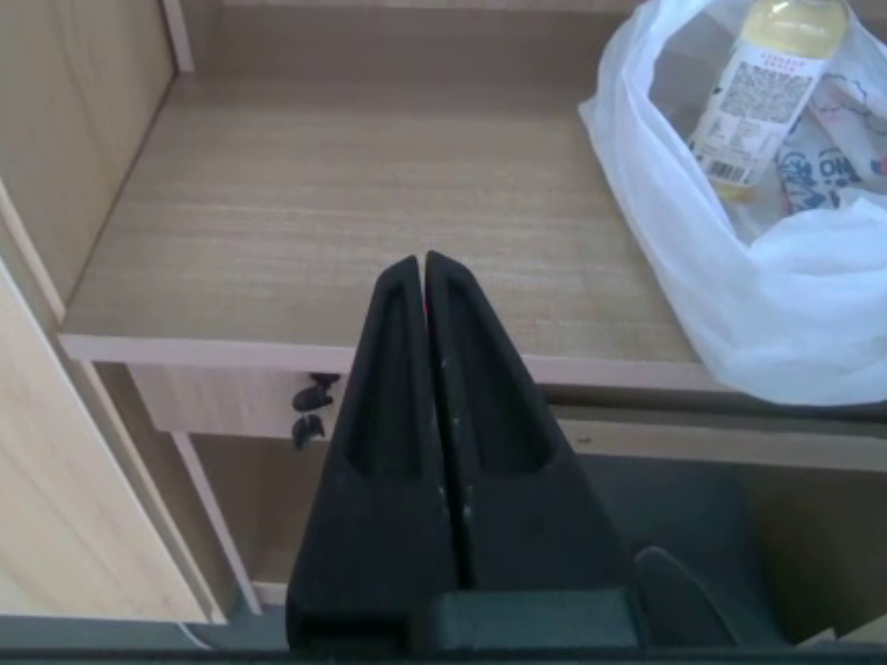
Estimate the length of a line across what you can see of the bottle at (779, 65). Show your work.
Real span ≈ 5.7 cm
Opposite edges: (736, 41), (813, 84)
Span in the image = √((813 − 736)² + (84 − 41)²) = 88 px
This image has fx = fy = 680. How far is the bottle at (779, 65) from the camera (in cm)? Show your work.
Depth = focal length × real span / span in the image = 680 × 5.7 / 88 = 44.0 cm
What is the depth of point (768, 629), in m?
0.994
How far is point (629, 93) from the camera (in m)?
0.433
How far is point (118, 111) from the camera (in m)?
0.515
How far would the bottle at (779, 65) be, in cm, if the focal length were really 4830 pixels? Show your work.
Depth = focal length × real span / span in the image = 4830 × 5.7 / 88 = 312.9 cm
